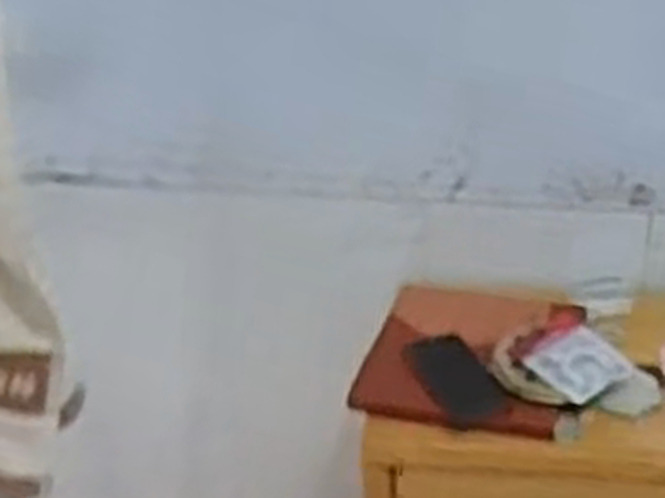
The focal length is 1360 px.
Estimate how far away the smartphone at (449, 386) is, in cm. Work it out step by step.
Opposite edges: (423, 338), (486, 421)
Physical span across the view ~ 13.0 cm
Apparent span = sqrt((486 - 423)**2 + (421 - 338)**2) = 104 px
Depth = focal length * physical span / apparent span = 1360 * 13.0 / 104 = 170.0 cm
